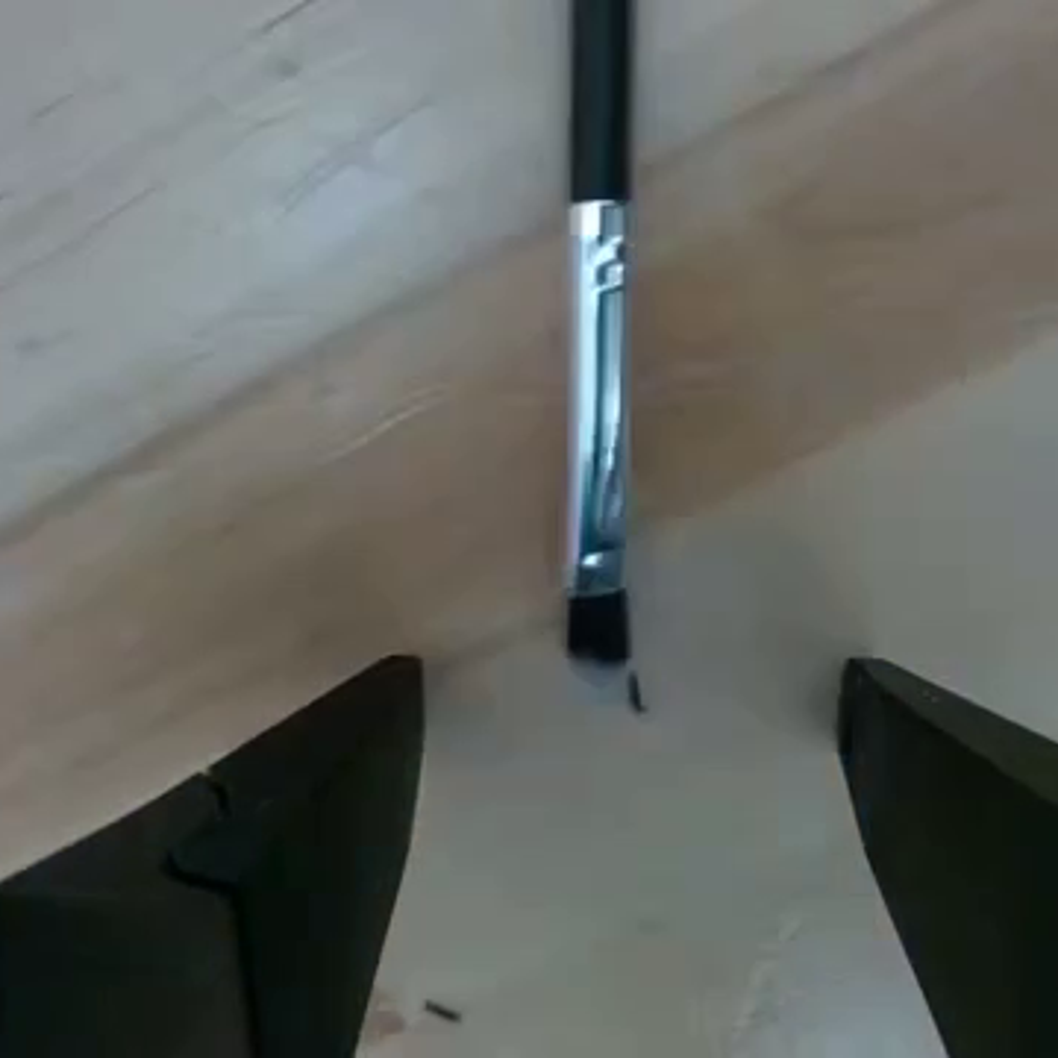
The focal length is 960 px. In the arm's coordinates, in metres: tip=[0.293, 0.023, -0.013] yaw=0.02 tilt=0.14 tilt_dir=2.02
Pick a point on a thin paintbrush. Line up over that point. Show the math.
Thin paintbrush: at (598, 383)
Spot straight below the gripper: (638, 690)
Error right in the picture ≈ -0.005 m
Error up in the picture ≈ 0.035 m
Picture right, in the arm's axes = (cos(yaw), sin(yaw)) = (cos(0.02), sin(0.02)) = (1.000, 0.020)
Picture up, in the arm's axes = (-sin(yaw), cos(yaw)) = (-0.020, 1.000)
Move = error right × picture right + error up × picture up = -0.005 × (1.000, 0.020) + 0.035 × (-0.020, 1.000) = (-0.006, 0.035) m
New position = tip + move = (0.293, 0.023) + (-0.006, 0.035) = (0.287, 0.058) m
Length of the move = √((-0.006)² + 0.035²) = 0.036 m
Lined up to begin with (within 0.02 m)? 0.036 ≥ 0.02, so no
